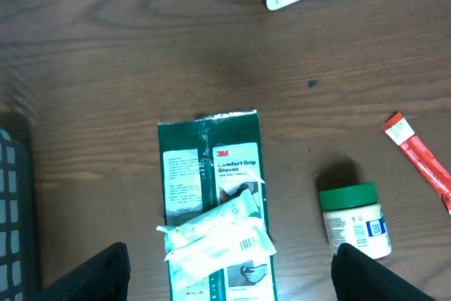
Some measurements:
What is the distance between the camera and the white packet near <235, 244>?
A) 6.5 inches
B) 28.6 inches
C) 13.6 inches
=> C
